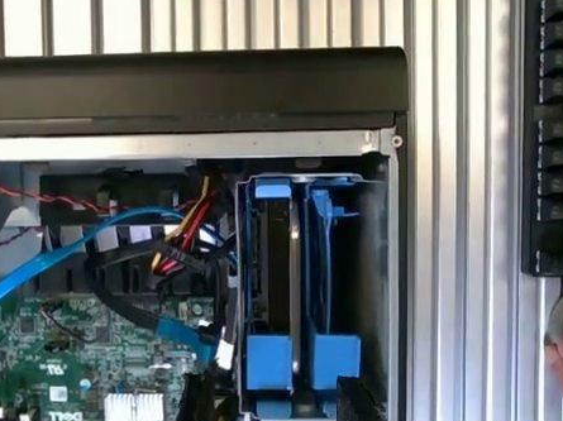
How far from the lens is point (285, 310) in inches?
9.51

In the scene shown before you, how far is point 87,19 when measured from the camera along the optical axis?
0.376 metres

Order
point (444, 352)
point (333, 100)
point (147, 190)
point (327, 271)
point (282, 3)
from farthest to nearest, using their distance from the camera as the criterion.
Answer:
point (444, 352)
point (282, 3)
point (147, 190)
point (327, 271)
point (333, 100)

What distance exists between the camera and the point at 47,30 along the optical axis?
0.375m

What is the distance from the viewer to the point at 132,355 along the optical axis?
372mm

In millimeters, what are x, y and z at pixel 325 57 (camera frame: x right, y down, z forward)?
(19, -68, 221)

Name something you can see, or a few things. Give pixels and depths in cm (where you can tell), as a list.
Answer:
- blue cable (29, 272)
- disk (270, 272): 24.1 cm

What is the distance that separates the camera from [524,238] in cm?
39.2

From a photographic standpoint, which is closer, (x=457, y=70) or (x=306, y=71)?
(x=306, y=71)

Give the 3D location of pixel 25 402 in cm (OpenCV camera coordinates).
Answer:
(-19.8, 14.9, 36.9)

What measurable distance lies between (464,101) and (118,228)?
0.279 m

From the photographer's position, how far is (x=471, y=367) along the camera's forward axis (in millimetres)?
410

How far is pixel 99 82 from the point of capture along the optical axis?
0.700ft

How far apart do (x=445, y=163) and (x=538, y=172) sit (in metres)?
0.063

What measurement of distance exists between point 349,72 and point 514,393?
1.058ft

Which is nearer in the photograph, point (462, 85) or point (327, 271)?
point (327, 271)

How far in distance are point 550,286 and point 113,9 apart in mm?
406

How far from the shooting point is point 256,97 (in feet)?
0.709
